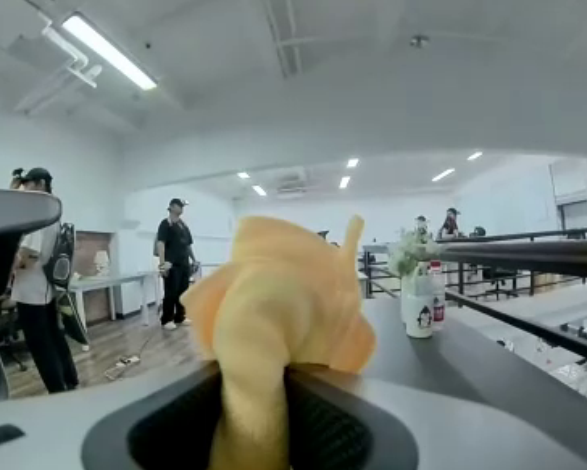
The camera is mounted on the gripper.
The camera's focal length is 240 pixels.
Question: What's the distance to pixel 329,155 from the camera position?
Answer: Estimated at 117.1 in.

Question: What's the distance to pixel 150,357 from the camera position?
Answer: Estimated at 78.1 in.

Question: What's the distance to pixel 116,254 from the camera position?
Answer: Estimated at 122.9 in.

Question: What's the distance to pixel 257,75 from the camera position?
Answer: Estimated at 115.8 in.

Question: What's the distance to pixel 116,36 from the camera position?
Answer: Estimated at 64.9 in.

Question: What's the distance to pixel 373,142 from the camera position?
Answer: Estimated at 114.8 in.

